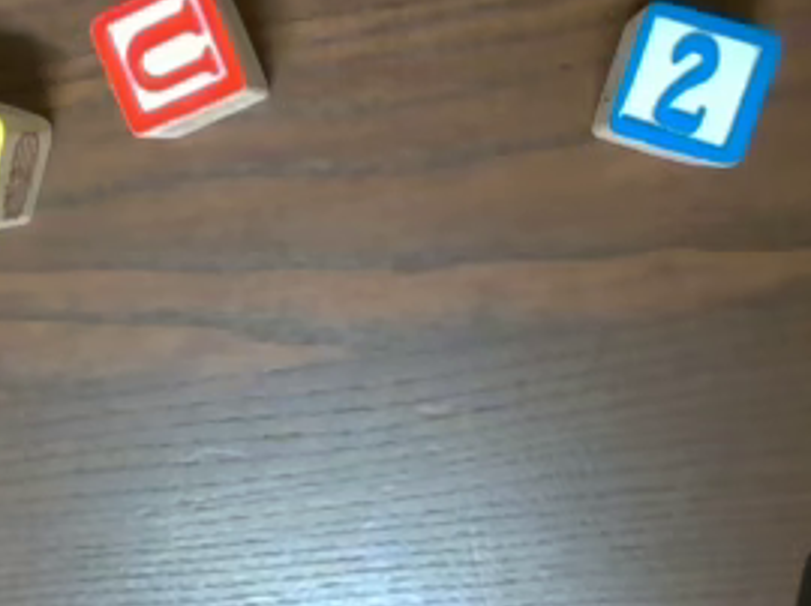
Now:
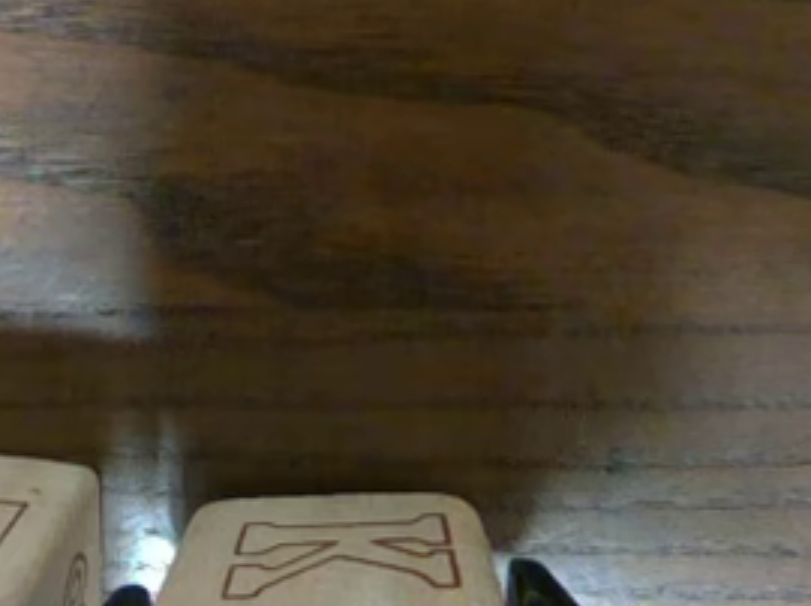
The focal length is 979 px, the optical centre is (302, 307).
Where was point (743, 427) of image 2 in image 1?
out of view
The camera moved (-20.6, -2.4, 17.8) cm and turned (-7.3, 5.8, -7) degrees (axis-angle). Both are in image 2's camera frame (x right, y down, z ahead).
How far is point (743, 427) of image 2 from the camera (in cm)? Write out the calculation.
Match in image 1: out of view, so can't triangulate
Depth ≈ 10.0 cm
